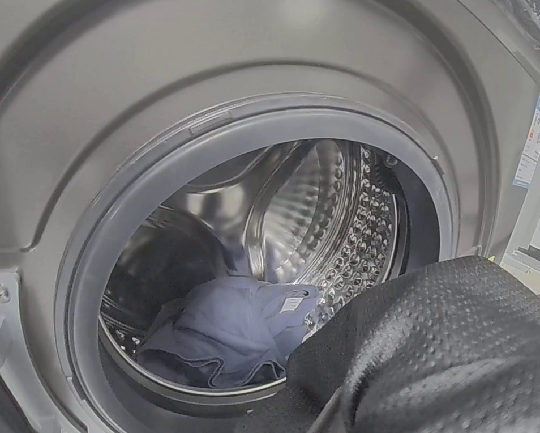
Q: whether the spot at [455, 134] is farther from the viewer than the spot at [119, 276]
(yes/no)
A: no
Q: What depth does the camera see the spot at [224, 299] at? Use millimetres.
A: 434 millimetres
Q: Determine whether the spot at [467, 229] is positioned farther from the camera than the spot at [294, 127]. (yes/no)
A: yes
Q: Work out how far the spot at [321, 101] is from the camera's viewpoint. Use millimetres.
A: 151 millimetres
